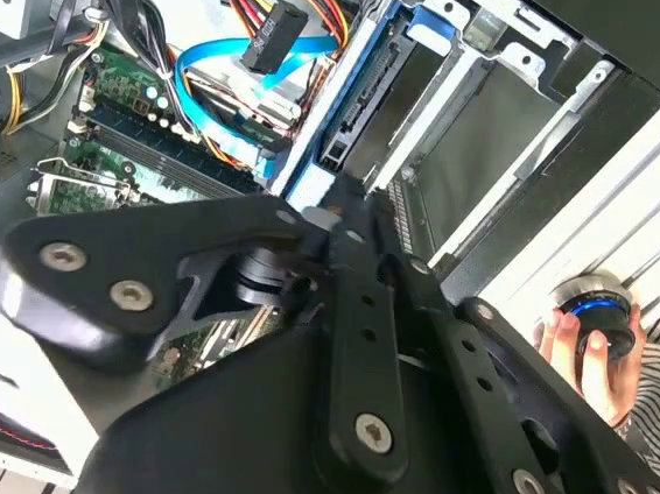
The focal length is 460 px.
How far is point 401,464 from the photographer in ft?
0.20

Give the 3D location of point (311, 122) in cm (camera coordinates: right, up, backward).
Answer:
(-0.8, 5.4, -20.0)

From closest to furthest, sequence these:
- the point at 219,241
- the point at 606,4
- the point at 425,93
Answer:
the point at 219,241
the point at 606,4
the point at 425,93

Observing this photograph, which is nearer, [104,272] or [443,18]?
[104,272]

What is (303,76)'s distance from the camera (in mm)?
321

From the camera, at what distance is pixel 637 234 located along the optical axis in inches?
15.49

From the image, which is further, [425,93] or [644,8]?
[425,93]

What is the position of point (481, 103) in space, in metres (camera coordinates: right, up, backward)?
(0.099, 0.095, -0.300)

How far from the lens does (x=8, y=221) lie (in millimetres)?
339

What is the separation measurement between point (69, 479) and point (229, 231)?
32.8cm

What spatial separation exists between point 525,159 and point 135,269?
0.520ft

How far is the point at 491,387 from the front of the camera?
0.280 feet

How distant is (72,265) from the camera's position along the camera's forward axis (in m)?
0.07

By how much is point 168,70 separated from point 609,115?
22.1 centimetres

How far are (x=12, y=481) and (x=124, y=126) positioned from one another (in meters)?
1.36

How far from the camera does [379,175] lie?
20.5cm

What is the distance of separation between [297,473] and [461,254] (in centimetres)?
15.9

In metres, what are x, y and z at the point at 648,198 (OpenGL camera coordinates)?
(0.260, 0.040, -0.374)

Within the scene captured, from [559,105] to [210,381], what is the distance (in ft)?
0.55

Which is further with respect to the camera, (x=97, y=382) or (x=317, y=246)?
(x=317, y=246)

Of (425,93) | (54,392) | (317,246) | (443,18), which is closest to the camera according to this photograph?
(54,392)

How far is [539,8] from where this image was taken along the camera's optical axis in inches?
5.93

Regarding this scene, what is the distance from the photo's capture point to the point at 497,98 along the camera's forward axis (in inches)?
10.85
